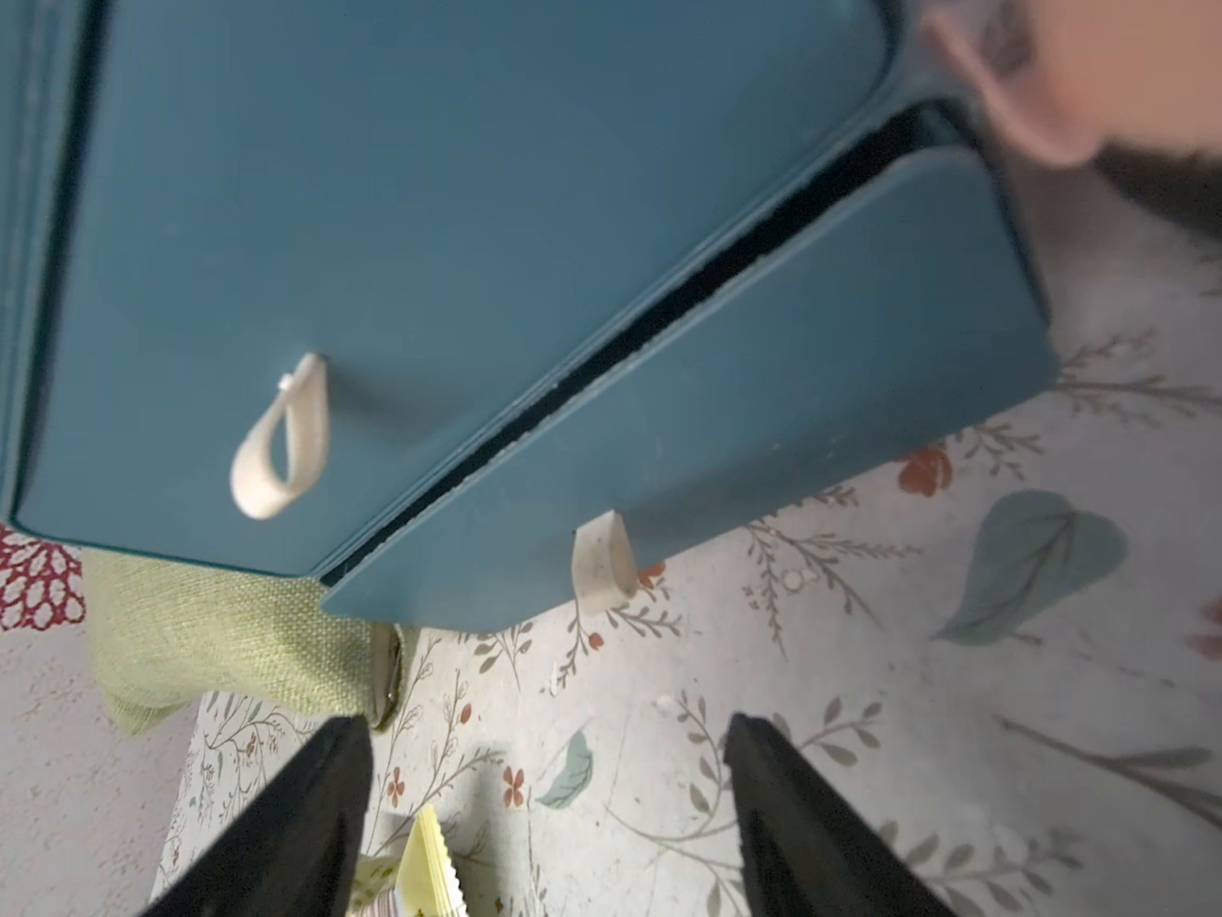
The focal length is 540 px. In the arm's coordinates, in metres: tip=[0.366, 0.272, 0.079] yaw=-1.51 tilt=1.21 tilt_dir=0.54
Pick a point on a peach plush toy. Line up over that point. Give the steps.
Peach plush toy: pixel (1159, 44)
Spot straight below the gripper: (756, 762)
Offset right in the picture ≈ 0.100 m
Offset up in the picture ≈ 0.059 m
Picture right, in the arm's axes = (cos(yaw), sin(yaw)) = (cos(-1.51), sin(-1.51)) = (0.061, -0.998)
Picture up, in the arm's axes = (-sin(yaw), cos(yaw)) = (0.998, 0.061)
Move = offset right · picture right + offset up · picture up = 0.100 · (0.061, -0.998) + 0.059 · (0.998, 0.061) = (0.065, -0.096) m
New position = tip + move = (0.366, 0.272) + (0.065, -0.096) = (0.431, 0.176) m
Length of the move = √(0.065² + (-0.096)²) = 0.116 m
Lined up before the move (within 0.02 m)? 0.116 ≥ 0.02, so no
